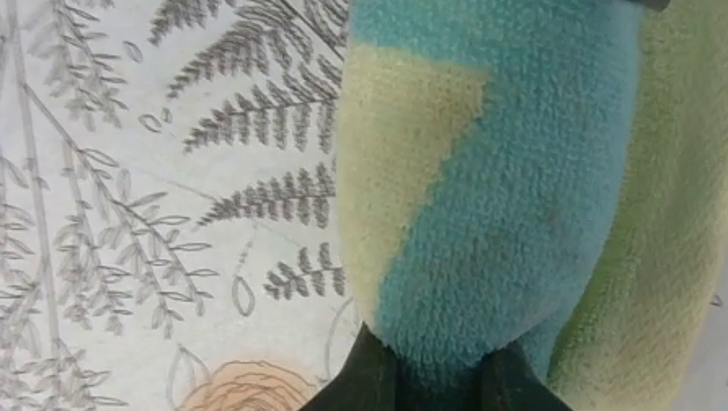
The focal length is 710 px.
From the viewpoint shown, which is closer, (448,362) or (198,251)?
(448,362)

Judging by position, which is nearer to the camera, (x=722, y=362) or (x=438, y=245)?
(x=438, y=245)

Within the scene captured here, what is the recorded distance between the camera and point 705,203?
0.132 meters

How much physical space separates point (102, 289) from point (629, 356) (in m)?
0.127

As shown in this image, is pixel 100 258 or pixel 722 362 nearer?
pixel 722 362

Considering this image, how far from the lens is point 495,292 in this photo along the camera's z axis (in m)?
0.112

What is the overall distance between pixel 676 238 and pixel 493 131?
5.4 cm

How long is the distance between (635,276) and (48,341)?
5.65 inches

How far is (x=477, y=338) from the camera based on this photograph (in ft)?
0.373

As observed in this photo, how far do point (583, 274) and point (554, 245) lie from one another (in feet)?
0.038

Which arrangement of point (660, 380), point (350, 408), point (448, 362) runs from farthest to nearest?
point (660, 380) → point (448, 362) → point (350, 408)

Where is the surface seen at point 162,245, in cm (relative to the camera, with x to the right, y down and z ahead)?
(-4.8, 1.0, 17.8)

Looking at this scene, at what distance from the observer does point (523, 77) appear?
4.15 inches

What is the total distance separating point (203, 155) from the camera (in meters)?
0.174

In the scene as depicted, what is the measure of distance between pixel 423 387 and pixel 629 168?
2.39 inches

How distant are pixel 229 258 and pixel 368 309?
6.5 cm

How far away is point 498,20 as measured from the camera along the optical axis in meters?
0.105

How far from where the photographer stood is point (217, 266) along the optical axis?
0.576ft

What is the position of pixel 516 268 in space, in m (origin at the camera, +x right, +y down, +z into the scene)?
(0.025, 0.010, 0.111)

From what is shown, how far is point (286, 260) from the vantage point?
17.2 cm

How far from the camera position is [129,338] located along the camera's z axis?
0.595ft

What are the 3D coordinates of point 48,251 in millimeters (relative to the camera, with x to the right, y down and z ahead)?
(-77, 12, 183)

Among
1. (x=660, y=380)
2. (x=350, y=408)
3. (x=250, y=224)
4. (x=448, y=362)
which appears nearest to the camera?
(x=350, y=408)
